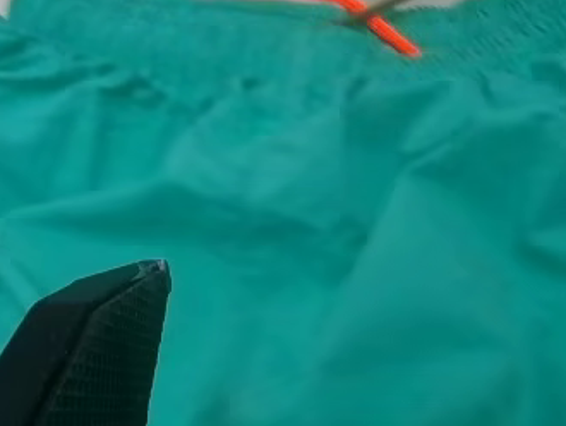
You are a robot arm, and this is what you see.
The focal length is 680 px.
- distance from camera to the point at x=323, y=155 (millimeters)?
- Close to 198 millimeters.
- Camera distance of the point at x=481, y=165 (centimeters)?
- Close to 18.4 centimeters.
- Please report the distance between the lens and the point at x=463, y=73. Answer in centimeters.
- Roughly 21.6 centimeters.
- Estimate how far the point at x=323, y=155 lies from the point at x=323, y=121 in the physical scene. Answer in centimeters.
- About 1.4 centimeters, straight-line.
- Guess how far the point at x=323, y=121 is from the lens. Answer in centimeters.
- Around 20.6 centimeters.
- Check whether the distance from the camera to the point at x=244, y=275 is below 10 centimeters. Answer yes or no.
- No
